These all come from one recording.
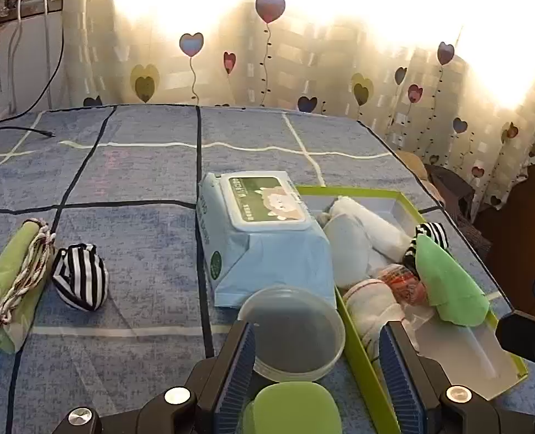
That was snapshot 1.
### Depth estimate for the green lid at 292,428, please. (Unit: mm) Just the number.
151

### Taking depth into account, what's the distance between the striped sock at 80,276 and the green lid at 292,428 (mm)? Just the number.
203

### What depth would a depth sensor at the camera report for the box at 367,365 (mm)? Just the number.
218

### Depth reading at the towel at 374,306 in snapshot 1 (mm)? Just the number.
243

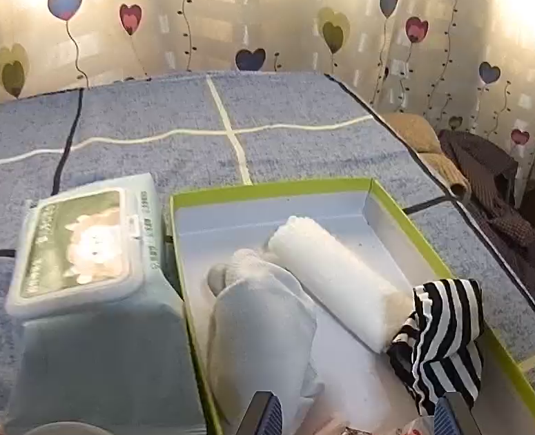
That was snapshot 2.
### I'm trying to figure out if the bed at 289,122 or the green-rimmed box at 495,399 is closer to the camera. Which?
green-rimmed box

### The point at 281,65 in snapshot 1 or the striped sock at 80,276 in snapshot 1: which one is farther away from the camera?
point at 281,65 in snapshot 1

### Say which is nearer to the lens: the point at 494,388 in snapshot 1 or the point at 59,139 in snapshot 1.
point at 494,388 in snapshot 1

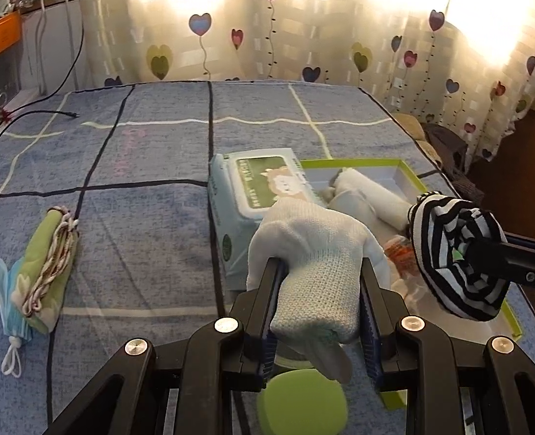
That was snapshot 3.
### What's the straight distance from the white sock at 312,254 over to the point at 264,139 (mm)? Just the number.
346

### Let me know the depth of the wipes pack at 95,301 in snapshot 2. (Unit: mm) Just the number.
157

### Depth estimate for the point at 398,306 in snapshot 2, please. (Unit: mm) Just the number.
226

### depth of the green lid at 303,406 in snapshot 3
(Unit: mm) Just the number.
149

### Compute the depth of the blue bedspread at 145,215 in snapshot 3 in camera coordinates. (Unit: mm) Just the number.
314

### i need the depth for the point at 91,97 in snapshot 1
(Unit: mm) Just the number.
559

